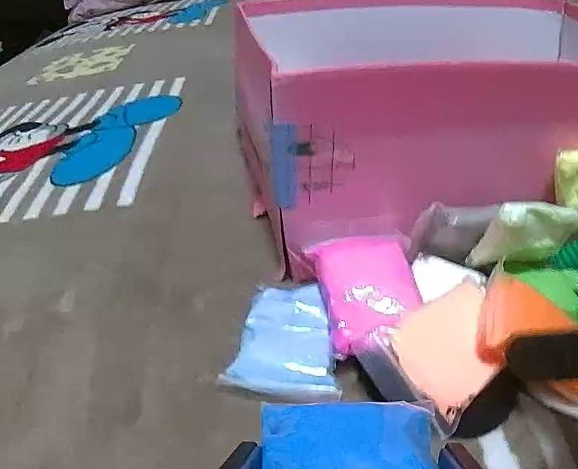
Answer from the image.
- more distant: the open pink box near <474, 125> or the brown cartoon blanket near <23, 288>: brown cartoon blanket
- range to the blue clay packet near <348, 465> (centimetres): 13.5
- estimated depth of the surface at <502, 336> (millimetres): 192
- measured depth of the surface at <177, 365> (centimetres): 23.0
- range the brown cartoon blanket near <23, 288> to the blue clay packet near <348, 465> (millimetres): 229
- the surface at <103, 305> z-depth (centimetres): 26.9
